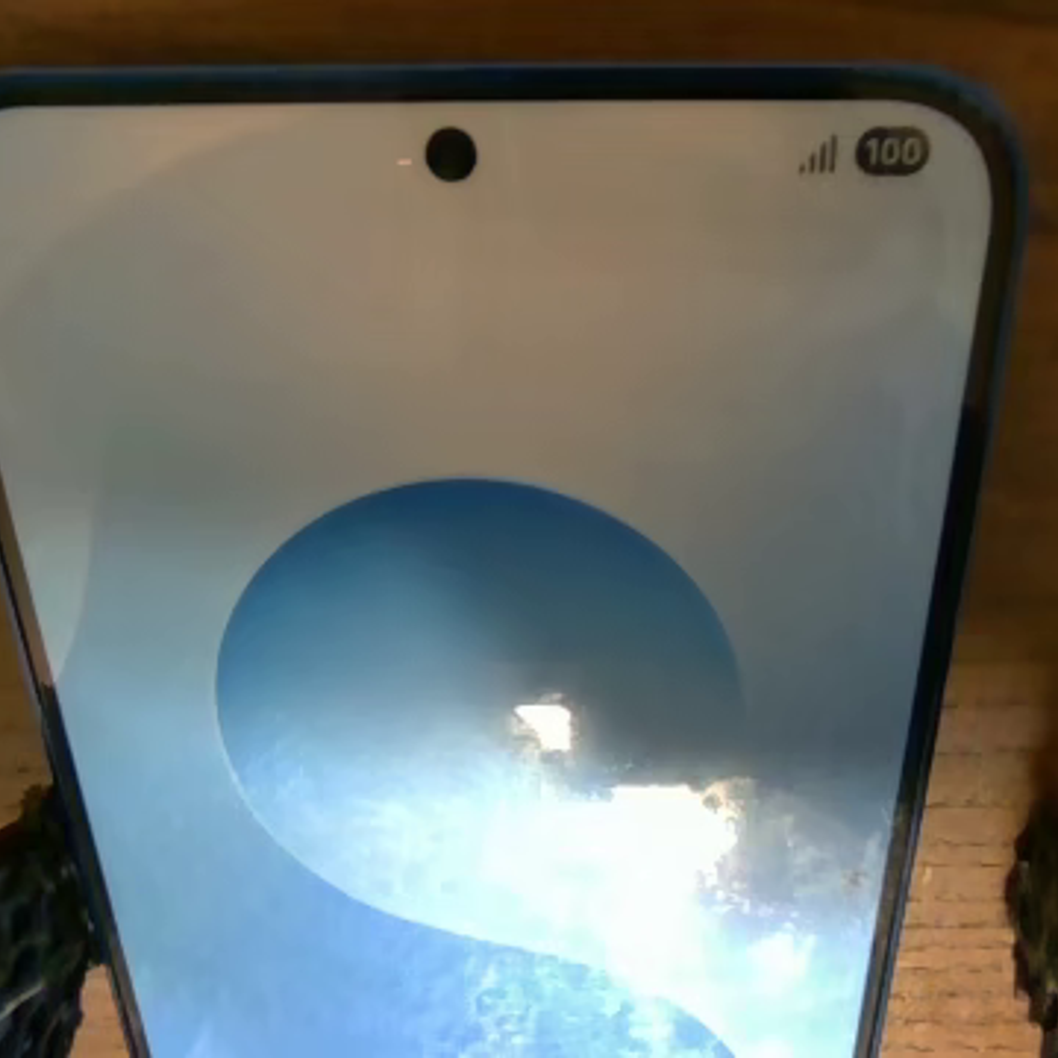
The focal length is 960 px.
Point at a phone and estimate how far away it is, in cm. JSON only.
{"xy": [471, 362], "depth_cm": 7.2}
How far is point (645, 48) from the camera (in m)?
0.07
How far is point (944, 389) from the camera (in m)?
0.07
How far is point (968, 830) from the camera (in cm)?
9.3
